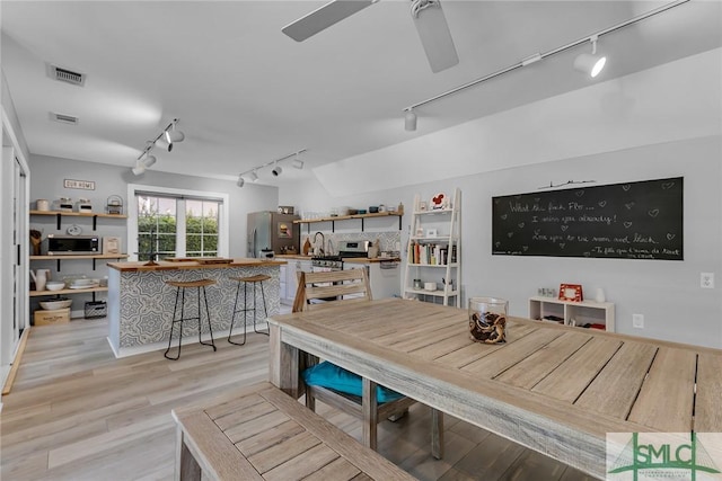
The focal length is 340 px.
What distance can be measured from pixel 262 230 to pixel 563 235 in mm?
5214

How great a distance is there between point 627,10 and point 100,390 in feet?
14.6

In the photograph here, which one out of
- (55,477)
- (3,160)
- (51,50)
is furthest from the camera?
(3,160)

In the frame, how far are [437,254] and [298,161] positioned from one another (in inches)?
93.9

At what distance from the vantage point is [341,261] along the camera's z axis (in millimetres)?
5301

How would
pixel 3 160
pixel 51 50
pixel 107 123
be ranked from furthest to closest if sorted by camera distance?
1. pixel 107 123
2. pixel 3 160
3. pixel 51 50

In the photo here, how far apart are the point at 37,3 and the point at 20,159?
2.65 m

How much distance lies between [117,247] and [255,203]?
8.56 ft

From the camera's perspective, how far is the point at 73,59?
2.46 m

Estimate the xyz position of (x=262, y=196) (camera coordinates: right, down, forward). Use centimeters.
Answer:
(-217, -97, 738)

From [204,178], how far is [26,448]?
5.35 m

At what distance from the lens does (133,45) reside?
90.2 inches

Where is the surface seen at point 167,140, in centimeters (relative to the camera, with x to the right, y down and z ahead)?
(-210, -109, 365)

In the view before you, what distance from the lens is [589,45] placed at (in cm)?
230

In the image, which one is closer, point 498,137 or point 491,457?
point 491,457

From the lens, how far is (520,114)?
344 centimetres

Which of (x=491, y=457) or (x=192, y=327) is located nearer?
(x=491, y=457)

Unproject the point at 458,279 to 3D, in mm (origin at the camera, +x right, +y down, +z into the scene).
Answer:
(1290, 522, 4441)

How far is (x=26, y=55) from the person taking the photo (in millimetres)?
2426

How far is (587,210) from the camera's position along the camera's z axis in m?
3.47

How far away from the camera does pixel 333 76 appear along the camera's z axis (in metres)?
2.73

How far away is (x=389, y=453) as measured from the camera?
1882 mm

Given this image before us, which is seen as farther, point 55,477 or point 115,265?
point 115,265
